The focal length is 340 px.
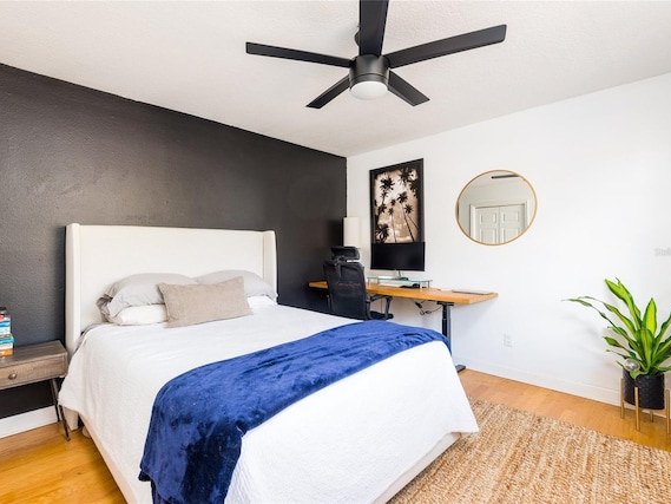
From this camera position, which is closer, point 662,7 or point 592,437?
point 662,7

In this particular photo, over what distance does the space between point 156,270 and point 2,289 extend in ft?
3.08

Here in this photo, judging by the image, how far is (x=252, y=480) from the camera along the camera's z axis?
41.5 inches

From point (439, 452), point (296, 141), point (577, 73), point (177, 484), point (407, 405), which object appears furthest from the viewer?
point (296, 141)

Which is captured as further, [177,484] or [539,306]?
[539,306]

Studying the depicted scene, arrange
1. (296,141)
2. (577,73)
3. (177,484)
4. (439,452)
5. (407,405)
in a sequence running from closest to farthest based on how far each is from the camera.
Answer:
(177,484) < (407,405) < (439,452) < (577,73) < (296,141)

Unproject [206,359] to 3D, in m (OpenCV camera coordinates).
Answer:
(-0.62, 0.51, 1.63)

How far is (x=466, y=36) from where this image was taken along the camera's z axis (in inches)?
64.9

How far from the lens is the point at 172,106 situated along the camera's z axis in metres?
2.94

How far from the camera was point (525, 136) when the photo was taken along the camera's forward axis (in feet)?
10.5

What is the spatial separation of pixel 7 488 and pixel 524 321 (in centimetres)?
377

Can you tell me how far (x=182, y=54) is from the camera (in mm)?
2152

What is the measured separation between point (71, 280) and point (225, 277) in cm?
109

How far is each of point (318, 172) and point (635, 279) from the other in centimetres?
319

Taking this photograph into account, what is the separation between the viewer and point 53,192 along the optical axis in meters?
2.39

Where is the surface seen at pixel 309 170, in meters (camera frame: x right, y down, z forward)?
(-0.33, -1.00, 4.23)

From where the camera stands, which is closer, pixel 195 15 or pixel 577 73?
pixel 195 15

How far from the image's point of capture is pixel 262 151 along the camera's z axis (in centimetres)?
372

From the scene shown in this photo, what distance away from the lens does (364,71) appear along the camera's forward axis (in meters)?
1.83

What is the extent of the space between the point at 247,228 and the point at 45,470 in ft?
7.79

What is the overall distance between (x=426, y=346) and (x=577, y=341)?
180 cm

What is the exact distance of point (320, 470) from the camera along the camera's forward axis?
4.13ft

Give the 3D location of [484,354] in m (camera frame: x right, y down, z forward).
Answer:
(1.45, 1.01, 3.47)
